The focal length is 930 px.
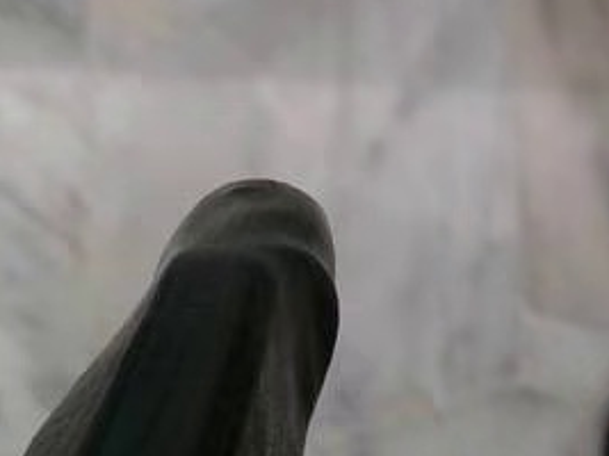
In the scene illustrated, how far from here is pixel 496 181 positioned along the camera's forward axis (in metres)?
0.637

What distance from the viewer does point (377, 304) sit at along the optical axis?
0.645 metres

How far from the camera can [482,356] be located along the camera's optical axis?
24.73 inches

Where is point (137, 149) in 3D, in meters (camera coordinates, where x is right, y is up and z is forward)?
(-0.116, 0.056, 0.687)

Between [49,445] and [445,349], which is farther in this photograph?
[445,349]

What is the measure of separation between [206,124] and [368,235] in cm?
14.2

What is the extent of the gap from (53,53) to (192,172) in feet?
0.460

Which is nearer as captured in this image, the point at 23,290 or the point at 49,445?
the point at 49,445

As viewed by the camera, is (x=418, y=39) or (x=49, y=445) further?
(x=418, y=39)

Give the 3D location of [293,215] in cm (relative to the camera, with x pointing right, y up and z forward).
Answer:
(-0.1, 0.1, 9.5)

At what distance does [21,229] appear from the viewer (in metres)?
0.699

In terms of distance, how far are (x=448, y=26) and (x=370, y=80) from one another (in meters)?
0.068

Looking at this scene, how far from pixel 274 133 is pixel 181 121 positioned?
0.223 ft

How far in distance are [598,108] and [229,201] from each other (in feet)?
1.856

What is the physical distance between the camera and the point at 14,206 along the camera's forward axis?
0.701 meters

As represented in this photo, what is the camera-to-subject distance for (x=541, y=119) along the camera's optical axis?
63.4 centimetres

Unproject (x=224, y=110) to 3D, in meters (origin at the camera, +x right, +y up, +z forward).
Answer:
(-0.055, 0.084, 0.679)

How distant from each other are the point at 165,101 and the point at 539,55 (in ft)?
0.882

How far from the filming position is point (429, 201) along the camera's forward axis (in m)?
0.645

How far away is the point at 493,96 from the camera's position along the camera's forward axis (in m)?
0.642

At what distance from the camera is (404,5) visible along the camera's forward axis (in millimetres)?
661
